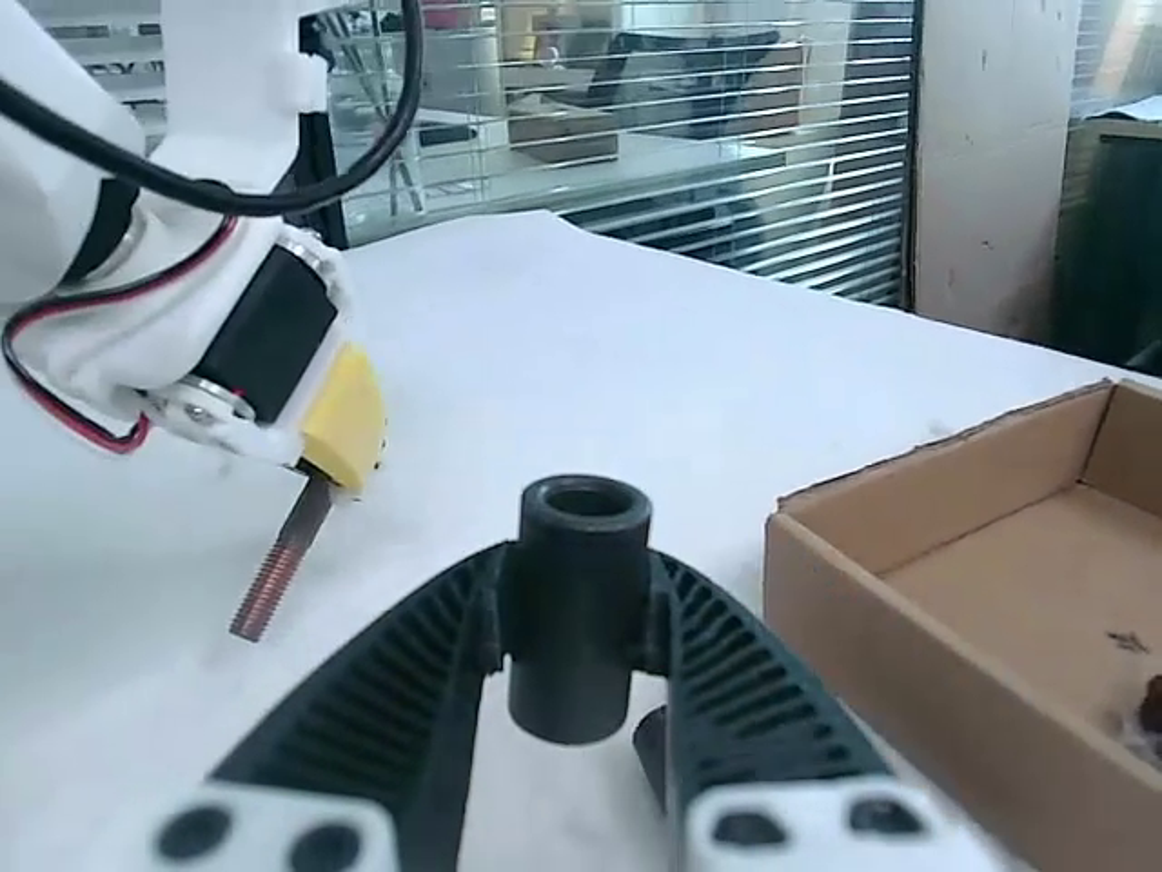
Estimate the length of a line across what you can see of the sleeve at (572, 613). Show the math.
Real size ≈ 4.1 cm
Edges: (558, 744), (587, 476)
Size in pixels = √((587 - 558)² + (744 - 476)²) = 270 px
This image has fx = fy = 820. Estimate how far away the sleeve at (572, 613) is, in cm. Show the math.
Depth = focal length × real size / size in pixels = 820 × 4.1 / 270 = 12.5 cm
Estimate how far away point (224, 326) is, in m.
0.161
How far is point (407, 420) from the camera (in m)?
0.342
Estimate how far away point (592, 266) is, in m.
0.529
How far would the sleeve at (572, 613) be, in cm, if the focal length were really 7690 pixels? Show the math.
Depth = focal length × real size / size in pixels = 7690 × 4.1 / 270 = 116.8 cm
